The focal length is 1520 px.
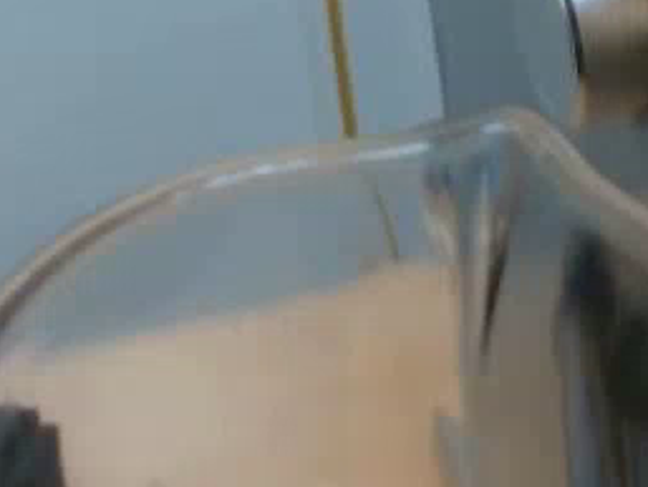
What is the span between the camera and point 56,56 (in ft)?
3.49

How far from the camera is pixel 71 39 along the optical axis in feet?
3.48

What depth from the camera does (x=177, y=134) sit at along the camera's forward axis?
3.590ft

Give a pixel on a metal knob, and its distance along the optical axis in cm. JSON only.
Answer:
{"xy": [613, 8], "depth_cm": 26.1}

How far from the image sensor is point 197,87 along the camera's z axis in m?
1.09

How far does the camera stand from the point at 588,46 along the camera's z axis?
263 millimetres

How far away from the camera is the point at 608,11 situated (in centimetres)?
26.1

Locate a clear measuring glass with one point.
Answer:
[250, 288]

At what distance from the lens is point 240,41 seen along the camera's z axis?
1.08 m

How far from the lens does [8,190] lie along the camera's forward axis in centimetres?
108.9
